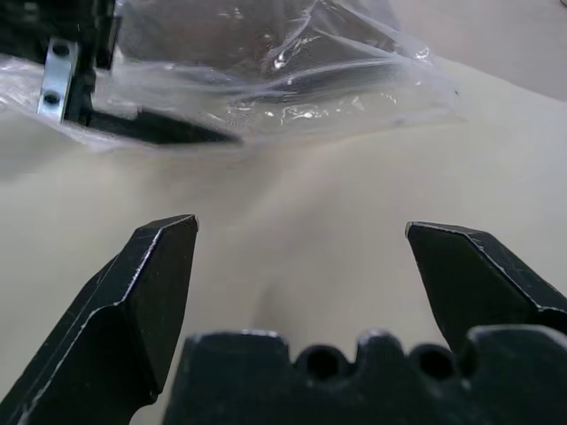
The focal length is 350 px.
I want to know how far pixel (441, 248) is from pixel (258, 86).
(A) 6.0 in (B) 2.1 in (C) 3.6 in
(A)
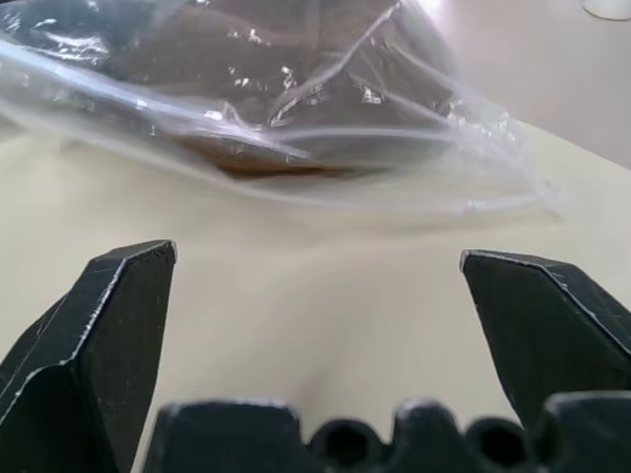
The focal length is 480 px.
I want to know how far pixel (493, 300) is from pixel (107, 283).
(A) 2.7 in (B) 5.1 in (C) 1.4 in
(A)
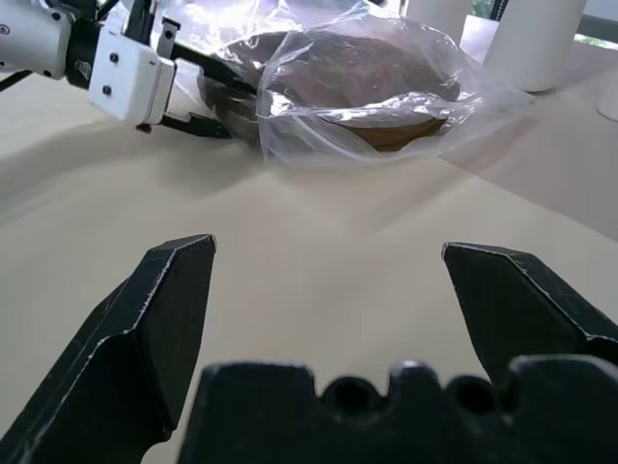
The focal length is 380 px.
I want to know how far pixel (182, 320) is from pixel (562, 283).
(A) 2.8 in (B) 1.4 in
(A)
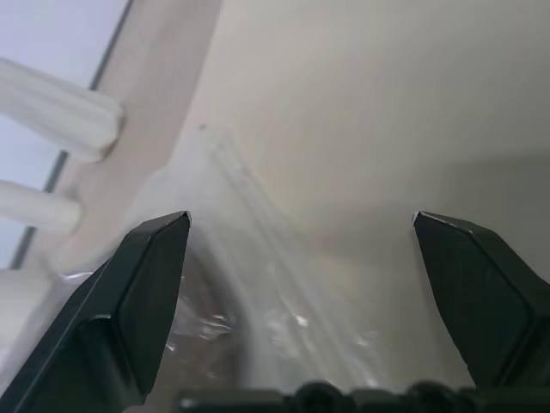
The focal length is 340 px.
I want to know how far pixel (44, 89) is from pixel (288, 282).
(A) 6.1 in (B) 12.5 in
(B)
